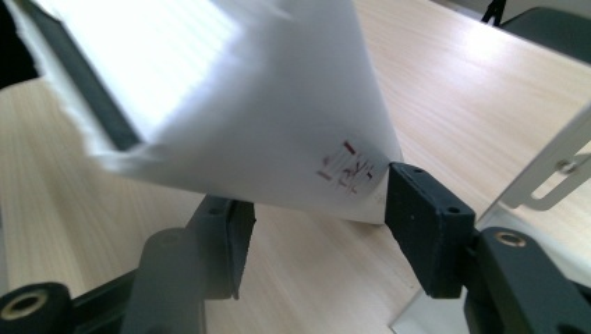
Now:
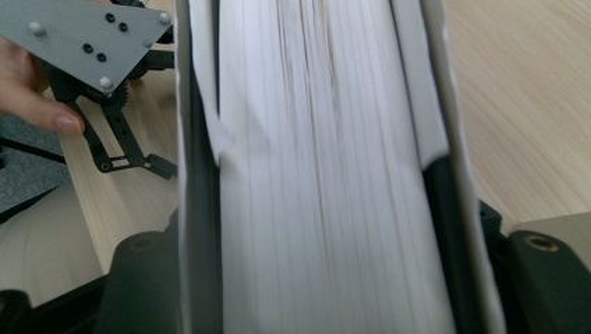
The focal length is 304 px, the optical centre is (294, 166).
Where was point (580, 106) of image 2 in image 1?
[511, 115]
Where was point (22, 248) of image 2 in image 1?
out of view
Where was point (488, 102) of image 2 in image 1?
[437, 116]
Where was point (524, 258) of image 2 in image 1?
on the gripper
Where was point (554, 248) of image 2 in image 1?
on the gripper
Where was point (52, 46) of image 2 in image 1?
out of view
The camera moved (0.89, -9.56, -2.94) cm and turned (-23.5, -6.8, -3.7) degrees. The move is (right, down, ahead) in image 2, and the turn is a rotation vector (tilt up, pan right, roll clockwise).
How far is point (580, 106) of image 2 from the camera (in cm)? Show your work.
In image 1: (511, 115)
Lens distortion: small
Without the rotation = (511, 115) rotated by (23.5, 6.8, 3.7) degrees = (626, -26)
Parallax in y = -26 - 106 = -132 px
Pixels from centre = -26 - 166 = -192 px
Depth = (focal length * move down - pixels from centre * move ahead) / parallax = (304 * (-9.56) - (-192) * (-2.94)) / (-132) = (-2906.24 - 564.48) / (-132) = -3470.72 / (-132) = 26.3 cm
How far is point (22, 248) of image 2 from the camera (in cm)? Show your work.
In image 1: out of view, so can't triangulate
Estimated depth ≈ 31.1 cm
